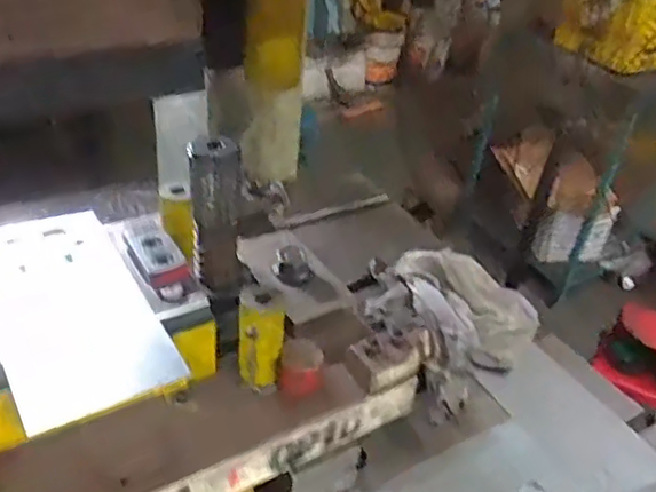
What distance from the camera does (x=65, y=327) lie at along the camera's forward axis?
56.5 cm

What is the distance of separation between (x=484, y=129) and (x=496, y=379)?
202.0 cm

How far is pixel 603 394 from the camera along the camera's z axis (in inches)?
33.67

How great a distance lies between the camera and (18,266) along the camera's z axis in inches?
24.38

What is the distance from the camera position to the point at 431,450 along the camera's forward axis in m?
0.761

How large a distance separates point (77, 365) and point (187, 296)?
11.0 centimetres

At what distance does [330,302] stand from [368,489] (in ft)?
0.661

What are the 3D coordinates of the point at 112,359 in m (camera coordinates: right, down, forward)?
(-0.173, 0.092, 0.540)

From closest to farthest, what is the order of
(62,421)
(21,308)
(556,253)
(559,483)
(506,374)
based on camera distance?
(62,421), (21,308), (559,483), (506,374), (556,253)

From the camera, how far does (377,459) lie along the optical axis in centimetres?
73.1

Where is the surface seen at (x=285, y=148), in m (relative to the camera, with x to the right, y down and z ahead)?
(-0.076, -0.177, 1.202)

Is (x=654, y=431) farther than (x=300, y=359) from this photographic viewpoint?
Yes

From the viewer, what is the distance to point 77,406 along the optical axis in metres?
0.504

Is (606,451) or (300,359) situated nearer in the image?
(300,359)

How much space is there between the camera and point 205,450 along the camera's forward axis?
586mm

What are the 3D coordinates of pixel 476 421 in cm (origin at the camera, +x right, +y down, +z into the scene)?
(18.1, 21.4, 79.7)

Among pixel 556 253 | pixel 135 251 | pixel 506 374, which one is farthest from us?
pixel 556 253

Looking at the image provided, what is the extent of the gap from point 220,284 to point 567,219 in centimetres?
209.2

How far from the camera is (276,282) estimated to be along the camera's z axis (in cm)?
73.5

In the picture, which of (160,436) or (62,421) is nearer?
(62,421)

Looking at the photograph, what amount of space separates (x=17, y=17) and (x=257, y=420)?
384 mm

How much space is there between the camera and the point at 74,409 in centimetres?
50.1

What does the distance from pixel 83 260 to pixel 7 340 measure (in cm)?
11.5
